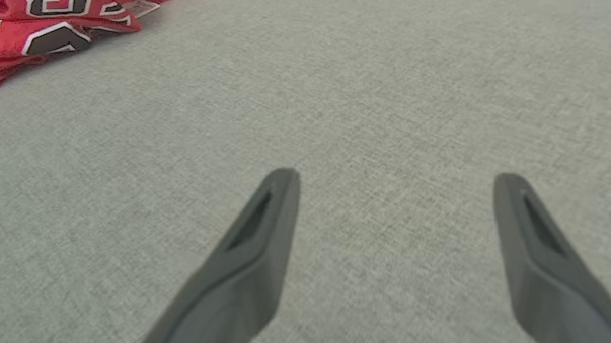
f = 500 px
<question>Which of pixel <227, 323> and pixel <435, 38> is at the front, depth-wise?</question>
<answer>pixel <227, 323></answer>
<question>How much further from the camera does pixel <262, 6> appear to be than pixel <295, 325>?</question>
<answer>21.4 cm</answer>
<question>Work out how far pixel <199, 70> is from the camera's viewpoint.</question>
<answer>29.9 cm</answer>
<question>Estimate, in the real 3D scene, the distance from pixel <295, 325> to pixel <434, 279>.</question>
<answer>4.4 cm</answer>
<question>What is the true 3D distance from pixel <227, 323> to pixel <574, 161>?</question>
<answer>14.3 cm</answer>
